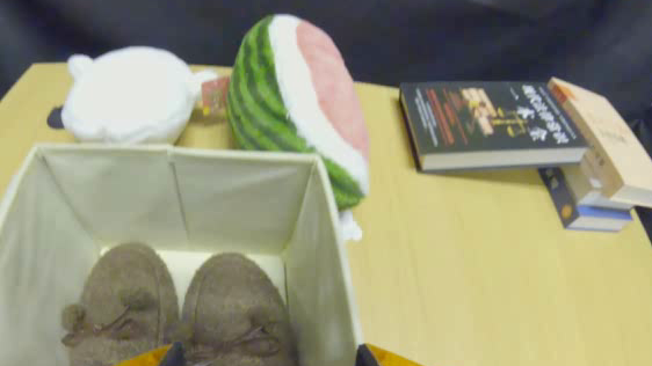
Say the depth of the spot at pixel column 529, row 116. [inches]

Maybe 19.0 in.

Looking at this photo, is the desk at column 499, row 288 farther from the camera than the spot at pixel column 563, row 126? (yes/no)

No.

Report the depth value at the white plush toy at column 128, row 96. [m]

0.322 m.

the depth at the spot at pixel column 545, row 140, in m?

Somewhere near 0.448 m.

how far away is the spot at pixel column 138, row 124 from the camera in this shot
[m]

Estimated at 0.321 m.

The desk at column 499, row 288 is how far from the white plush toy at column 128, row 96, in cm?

I'd say 45.2 cm.

